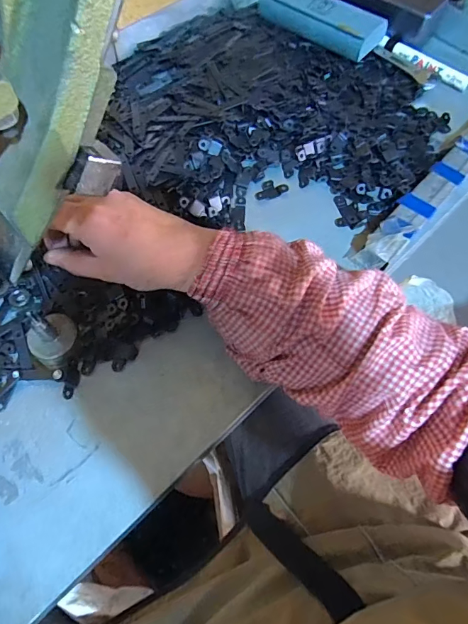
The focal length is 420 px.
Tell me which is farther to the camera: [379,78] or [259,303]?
[379,78]

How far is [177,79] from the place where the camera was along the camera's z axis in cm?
47.7

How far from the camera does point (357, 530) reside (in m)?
0.459

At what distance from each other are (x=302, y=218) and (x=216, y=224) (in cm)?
8.8

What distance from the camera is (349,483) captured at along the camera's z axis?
19.37 inches

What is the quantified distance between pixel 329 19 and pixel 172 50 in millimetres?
191

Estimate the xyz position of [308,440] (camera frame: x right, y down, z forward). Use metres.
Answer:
(0.088, 0.152, 0.502)

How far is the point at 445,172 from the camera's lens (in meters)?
0.417

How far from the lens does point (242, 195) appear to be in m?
0.421

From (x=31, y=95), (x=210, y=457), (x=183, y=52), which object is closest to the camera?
(x=31, y=95)

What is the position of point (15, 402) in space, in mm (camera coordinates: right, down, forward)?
(-177, 73, 335)

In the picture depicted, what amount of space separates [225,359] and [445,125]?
14.30 inches

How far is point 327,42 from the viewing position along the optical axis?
50.3 cm

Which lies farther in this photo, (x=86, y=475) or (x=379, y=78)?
(x=379, y=78)

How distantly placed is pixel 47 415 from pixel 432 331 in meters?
0.302

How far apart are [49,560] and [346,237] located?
0.362 meters

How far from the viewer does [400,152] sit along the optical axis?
1.461 ft

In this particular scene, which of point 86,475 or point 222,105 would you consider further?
point 222,105

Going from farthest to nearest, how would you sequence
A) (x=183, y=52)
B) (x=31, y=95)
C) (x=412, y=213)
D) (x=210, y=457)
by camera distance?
(x=210, y=457)
(x=183, y=52)
(x=412, y=213)
(x=31, y=95)

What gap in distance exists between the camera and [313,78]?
1.596 feet

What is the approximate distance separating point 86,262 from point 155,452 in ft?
0.509

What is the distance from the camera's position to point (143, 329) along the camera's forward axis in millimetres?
357

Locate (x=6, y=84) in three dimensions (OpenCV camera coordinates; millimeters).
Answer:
(-80, -80, 143)
